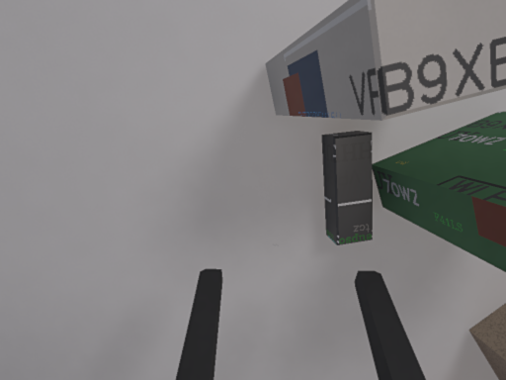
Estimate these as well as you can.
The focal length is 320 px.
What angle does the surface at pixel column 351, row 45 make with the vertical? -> About 0°
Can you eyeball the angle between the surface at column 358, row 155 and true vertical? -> About 90°
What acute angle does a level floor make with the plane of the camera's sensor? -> About 16°
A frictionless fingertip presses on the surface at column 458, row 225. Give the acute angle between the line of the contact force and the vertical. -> About 90°
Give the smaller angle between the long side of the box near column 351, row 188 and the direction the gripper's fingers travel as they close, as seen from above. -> About 84°
